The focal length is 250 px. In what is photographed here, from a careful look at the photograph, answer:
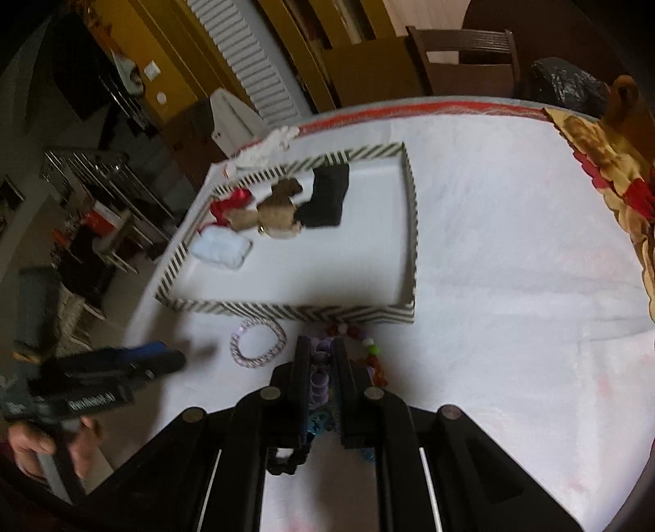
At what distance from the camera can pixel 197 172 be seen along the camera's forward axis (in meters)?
1.048

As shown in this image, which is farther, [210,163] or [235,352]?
[210,163]

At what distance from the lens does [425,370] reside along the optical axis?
17.0 centimetres

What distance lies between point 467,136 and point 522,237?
21.3 cm

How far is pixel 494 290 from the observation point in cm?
17.6

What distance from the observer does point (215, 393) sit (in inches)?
8.92

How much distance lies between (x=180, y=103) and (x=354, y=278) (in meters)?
1.250

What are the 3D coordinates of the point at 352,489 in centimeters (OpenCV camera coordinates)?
(2.7, 15.7, 13.8)

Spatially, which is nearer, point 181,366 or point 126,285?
point 181,366

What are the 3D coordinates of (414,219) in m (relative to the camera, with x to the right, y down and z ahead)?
(0.091, -0.056, 0.215)

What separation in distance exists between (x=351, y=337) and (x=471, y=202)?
0.647 ft

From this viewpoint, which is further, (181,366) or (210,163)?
(210,163)

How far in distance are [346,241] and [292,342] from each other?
0.391ft

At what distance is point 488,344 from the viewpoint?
6.18 inches

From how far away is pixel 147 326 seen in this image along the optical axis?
33.7 centimetres

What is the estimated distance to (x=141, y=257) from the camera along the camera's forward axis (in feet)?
7.927

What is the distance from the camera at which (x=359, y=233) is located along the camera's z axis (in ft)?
0.865
